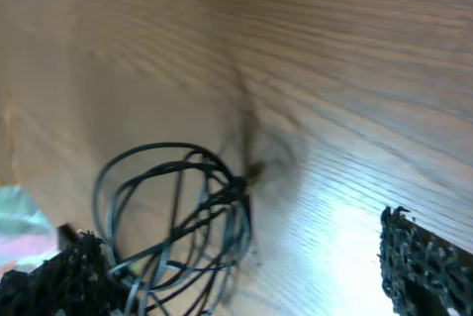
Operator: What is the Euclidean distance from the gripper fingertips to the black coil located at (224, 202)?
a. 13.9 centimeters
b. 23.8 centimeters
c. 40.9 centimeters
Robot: b. 23.8 centimeters
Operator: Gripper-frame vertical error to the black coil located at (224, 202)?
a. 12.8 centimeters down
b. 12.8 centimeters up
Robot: a. 12.8 centimeters down
